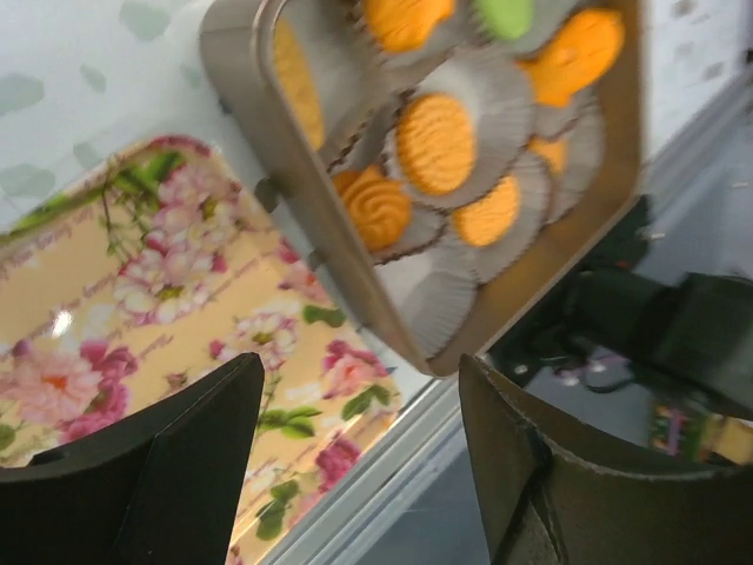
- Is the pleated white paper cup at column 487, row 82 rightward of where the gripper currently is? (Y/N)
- Y
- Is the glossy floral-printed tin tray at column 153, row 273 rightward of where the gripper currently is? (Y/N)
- N
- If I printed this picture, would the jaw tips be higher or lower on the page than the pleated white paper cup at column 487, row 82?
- lower
